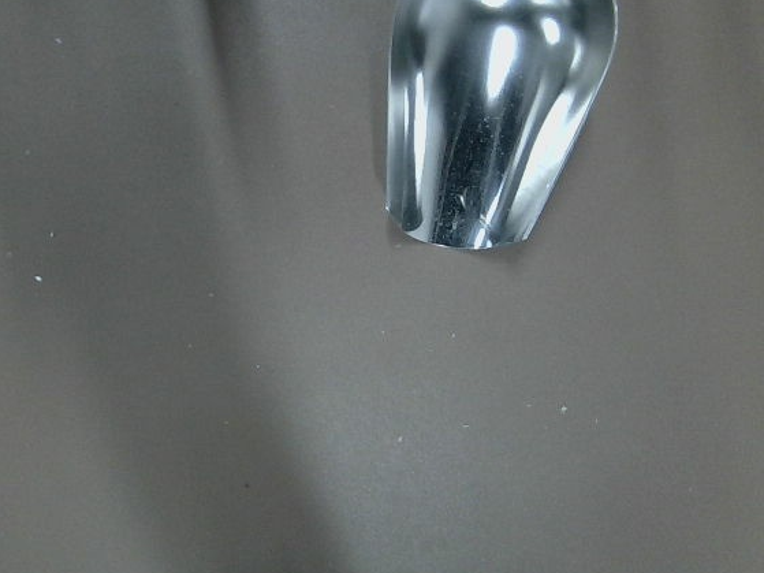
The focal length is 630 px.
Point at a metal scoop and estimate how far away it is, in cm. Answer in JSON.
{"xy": [500, 52], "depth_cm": 28.3}
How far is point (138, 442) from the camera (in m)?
0.326
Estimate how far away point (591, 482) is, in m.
0.327
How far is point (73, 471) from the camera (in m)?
0.327
